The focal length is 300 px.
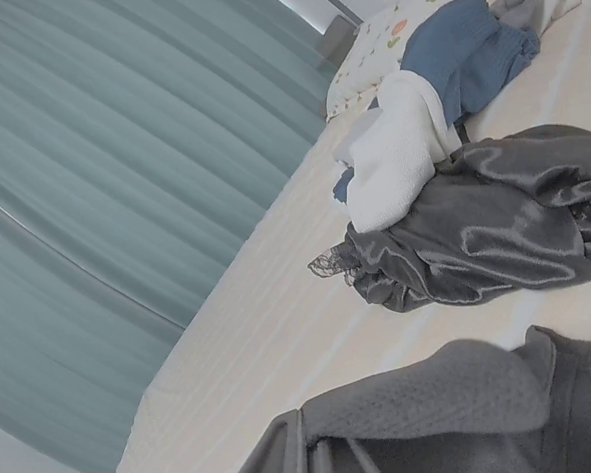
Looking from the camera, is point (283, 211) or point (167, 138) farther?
point (167, 138)

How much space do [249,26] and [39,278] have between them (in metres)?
1.711

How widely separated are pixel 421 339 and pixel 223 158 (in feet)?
4.554

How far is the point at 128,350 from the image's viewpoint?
1.507 m

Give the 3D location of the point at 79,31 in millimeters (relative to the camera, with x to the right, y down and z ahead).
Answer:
(-1071, -1043, 1144)

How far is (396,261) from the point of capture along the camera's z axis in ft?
0.766

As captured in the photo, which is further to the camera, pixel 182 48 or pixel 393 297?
pixel 182 48

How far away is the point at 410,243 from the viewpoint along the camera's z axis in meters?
0.234

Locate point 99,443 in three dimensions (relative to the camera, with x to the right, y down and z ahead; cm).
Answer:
(-136.0, 139.2, 156.3)

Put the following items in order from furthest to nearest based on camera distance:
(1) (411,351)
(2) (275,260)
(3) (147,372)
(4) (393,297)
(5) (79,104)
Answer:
(3) (147,372), (5) (79,104), (2) (275,260), (4) (393,297), (1) (411,351)

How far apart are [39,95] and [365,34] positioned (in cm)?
154.4

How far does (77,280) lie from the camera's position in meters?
1.382

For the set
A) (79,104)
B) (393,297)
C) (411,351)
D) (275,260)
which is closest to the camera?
(411,351)

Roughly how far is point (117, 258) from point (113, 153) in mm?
528

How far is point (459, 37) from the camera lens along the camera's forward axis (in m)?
0.273

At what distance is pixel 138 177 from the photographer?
4.495ft

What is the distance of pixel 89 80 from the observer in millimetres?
1218

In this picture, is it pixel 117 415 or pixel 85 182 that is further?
pixel 117 415

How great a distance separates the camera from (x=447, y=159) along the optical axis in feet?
0.834

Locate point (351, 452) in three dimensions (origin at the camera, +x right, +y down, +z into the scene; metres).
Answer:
(0.014, 0.054, 0.064)

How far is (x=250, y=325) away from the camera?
0.565 meters

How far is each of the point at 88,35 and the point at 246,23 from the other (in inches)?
31.29

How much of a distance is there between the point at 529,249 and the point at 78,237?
174.0 centimetres
